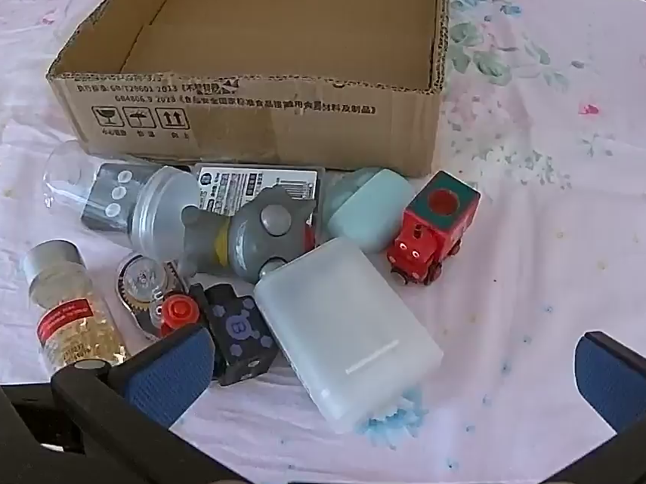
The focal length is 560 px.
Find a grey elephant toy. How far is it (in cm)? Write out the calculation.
Position in the image: (265, 234)
Endpoints: (184, 234), (311, 234)
Size in the image = 311 - 184 = 127 px
Physical size ~ 7.0 cm
Distance from the camera = focal length * physical size / size in the image = 560 * 7.0 / 127 = 30.9 cm
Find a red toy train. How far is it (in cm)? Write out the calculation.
Position in the image: (442, 211)
Endpoints: (401, 278), (461, 182)
Size in the image = sqrt((461 - 401)**2 + (278 - 182)**2) = 113 px
Physical size ~ 6.3 cm
Distance from the camera = focal length * physical size / size in the image = 560 * 6.3 / 113 = 31.2 cm
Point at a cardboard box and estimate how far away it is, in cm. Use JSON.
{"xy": [278, 37], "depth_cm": 42.1}
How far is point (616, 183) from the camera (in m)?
0.38
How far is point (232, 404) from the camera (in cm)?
27.4
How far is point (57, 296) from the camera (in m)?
0.26
